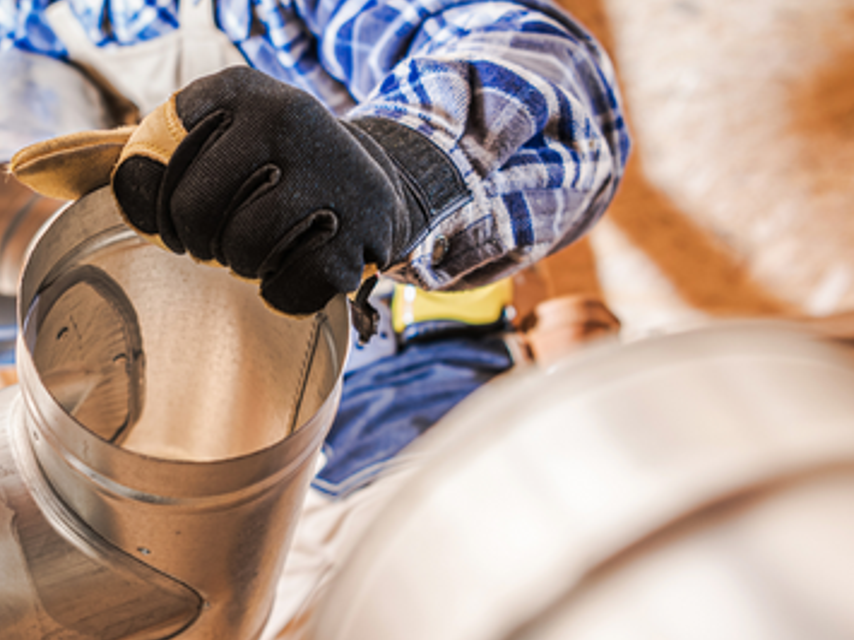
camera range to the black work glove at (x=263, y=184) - 0.41 meters
